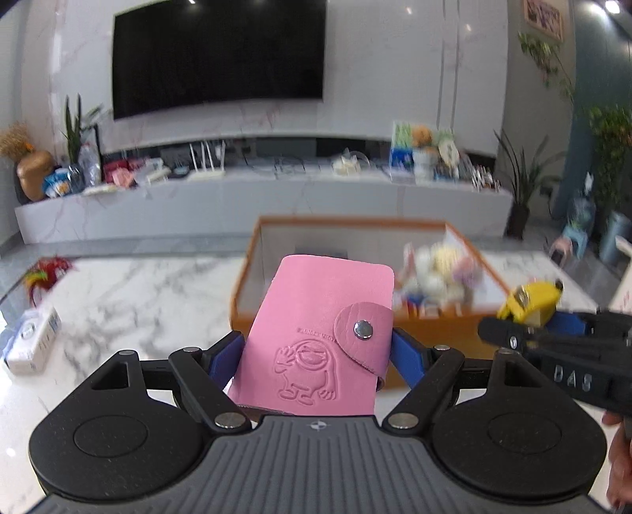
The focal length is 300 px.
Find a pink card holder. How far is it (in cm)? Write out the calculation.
Position in the image: (316, 340)
Edges: (252, 327), (389, 347)
Apparent size = √((389 - 252)² + (347 - 327)²) = 138 px
Actual size ≈ 6.6 cm
Depth = focal length × actual size / apparent size = 300 × 6.6 / 138 = 14.3 cm
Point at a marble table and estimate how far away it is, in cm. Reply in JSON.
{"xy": [138, 292], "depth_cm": 43.7}
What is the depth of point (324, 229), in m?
0.428
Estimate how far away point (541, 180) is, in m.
1.402
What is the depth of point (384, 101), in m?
1.438
